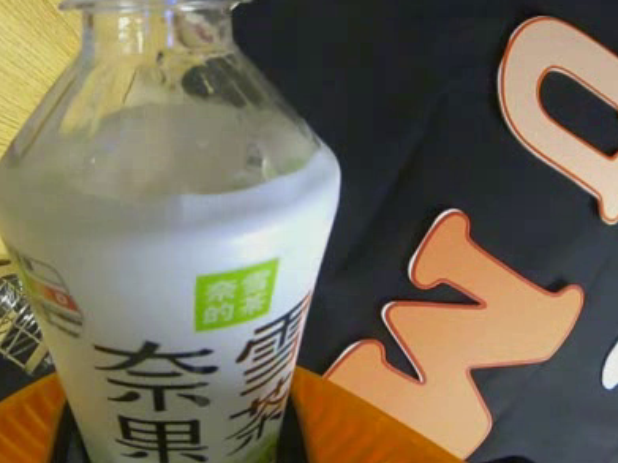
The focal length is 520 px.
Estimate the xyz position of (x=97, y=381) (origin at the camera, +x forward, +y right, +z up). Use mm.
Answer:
(85, -36, -33)

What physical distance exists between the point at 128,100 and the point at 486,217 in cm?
59.1

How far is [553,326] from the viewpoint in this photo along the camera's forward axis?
629 mm

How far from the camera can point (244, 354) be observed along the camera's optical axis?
0.086 meters

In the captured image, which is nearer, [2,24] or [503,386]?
[2,24]

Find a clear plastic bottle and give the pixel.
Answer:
(165, 242)

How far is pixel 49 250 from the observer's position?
67 mm

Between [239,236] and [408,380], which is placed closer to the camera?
[239,236]

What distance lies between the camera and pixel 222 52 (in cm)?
7.6

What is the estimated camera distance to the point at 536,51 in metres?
0.633

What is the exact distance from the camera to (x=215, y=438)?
9.9cm

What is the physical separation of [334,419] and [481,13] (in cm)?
67.3

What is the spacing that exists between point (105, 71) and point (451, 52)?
630mm

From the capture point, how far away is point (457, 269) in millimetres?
599

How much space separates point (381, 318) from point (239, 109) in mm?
537

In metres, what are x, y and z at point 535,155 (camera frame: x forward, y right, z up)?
(0.624, 0.298, 0.098)

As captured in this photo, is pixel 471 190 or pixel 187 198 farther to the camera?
pixel 471 190

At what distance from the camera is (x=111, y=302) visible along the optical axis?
7.1 centimetres
